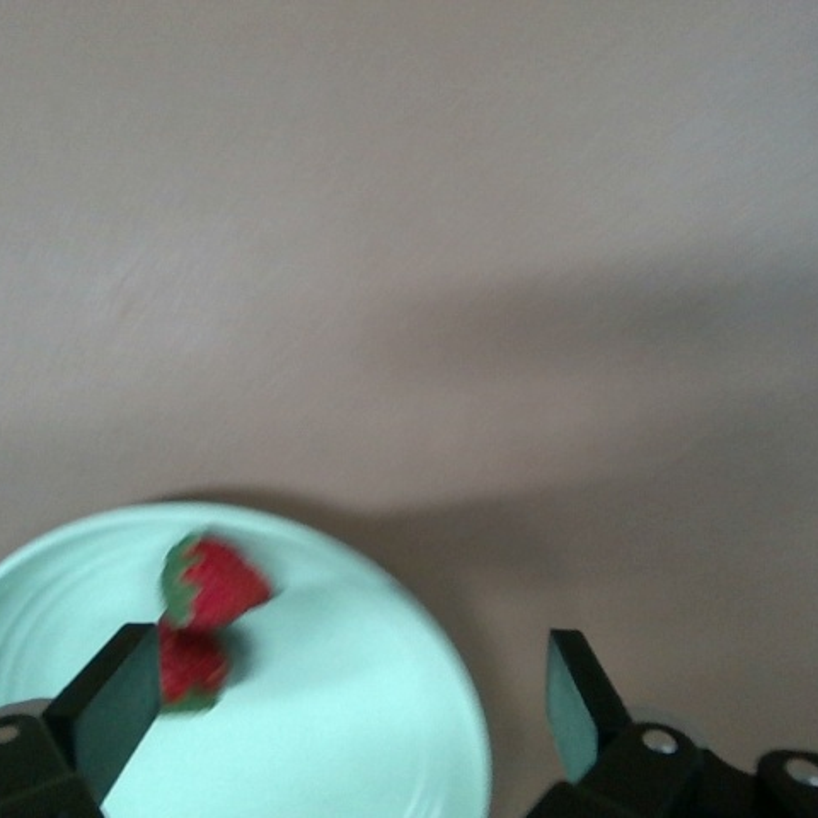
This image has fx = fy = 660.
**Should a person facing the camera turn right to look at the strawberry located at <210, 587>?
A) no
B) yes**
B

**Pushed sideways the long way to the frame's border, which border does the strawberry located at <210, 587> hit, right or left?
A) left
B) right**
B

